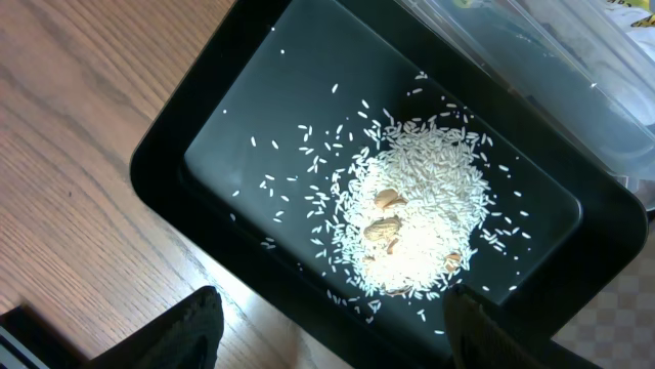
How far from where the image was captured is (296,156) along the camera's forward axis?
9.26 inches

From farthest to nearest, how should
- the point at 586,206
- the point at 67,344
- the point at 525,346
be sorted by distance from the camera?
the point at 67,344 → the point at 586,206 → the point at 525,346

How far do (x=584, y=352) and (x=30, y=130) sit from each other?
44.7cm

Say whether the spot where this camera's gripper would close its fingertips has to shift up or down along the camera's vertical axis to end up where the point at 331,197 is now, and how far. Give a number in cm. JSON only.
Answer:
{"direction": "up", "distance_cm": 2.5}

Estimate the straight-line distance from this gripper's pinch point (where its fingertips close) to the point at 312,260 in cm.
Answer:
15.2

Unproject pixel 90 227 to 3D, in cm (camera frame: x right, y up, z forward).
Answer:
(-18.9, -3.3, 26.0)

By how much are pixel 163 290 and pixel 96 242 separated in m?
0.065

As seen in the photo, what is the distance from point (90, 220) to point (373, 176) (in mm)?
223

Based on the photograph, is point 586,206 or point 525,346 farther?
point 586,206

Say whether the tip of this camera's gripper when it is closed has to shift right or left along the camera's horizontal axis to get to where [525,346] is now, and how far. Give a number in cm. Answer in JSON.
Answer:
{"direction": "right", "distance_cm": 3.7}

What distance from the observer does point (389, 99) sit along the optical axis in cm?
22.5

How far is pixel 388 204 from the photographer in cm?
23.0

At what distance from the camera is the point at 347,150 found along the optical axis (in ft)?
0.759

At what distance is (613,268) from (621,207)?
3.6 cm

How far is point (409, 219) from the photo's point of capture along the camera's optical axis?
22.9cm

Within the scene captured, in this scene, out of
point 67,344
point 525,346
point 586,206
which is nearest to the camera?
point 525,346

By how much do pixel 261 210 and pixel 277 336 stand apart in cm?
10.1

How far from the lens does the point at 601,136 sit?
0.213 metres

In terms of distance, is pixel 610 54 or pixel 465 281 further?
pixel 465 281

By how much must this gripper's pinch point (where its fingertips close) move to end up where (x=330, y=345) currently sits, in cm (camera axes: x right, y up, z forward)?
(0.1, -6.8, 11.5)

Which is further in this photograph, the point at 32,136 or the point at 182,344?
the point at 32,136

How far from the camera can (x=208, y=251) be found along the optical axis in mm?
210

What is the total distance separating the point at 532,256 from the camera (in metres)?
0.232

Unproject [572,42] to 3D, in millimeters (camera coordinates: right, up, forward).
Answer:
(138, 81, 187)

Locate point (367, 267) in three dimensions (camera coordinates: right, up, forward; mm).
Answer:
(27, -59, 240)

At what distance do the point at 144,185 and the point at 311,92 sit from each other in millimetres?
125

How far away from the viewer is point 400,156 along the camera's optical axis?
22.7 centimetres
